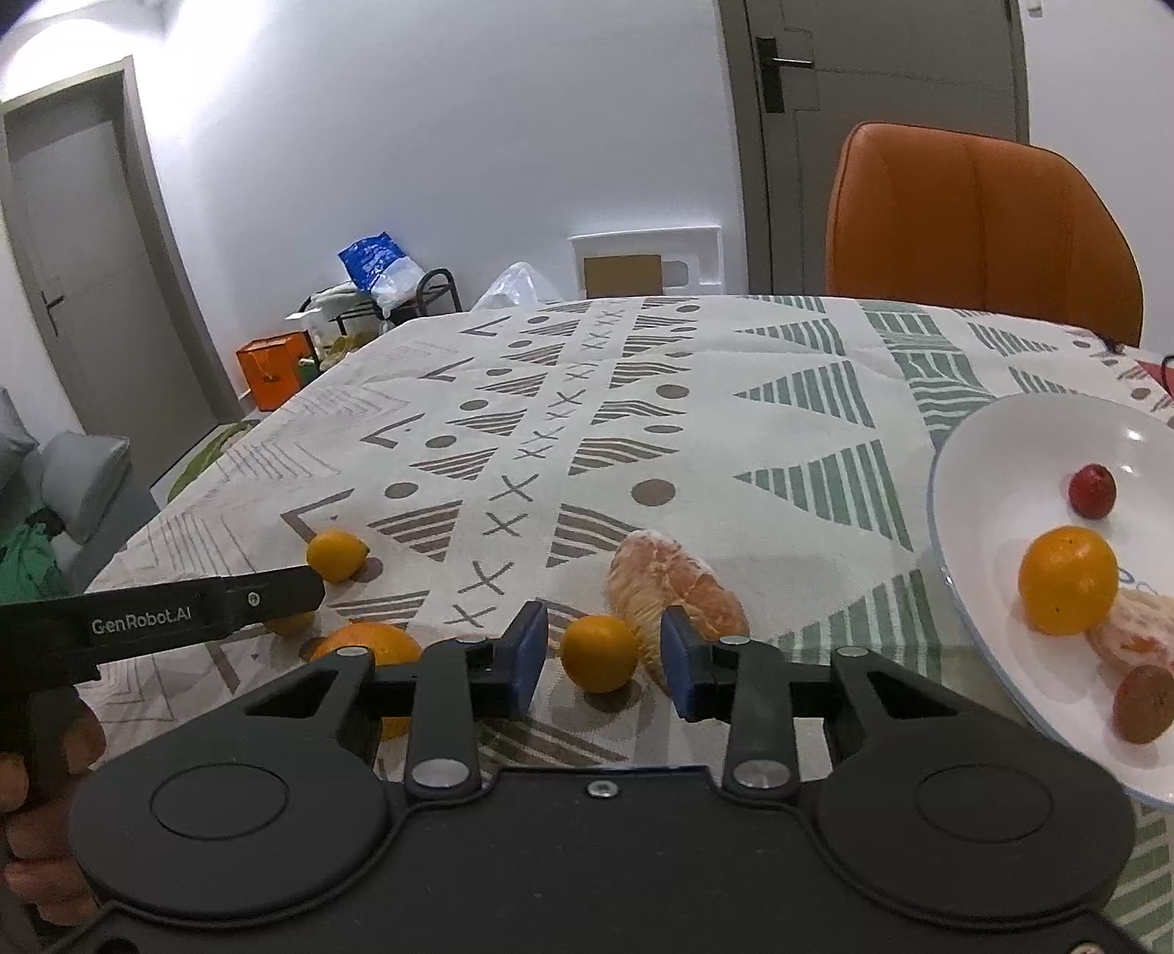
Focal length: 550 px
Which of the two, the white plate or the table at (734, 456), is further from the camera? -> The table is the more distant one.
Measure the width of the small orange from the image. [inches] -> Something like 1.0 inches.
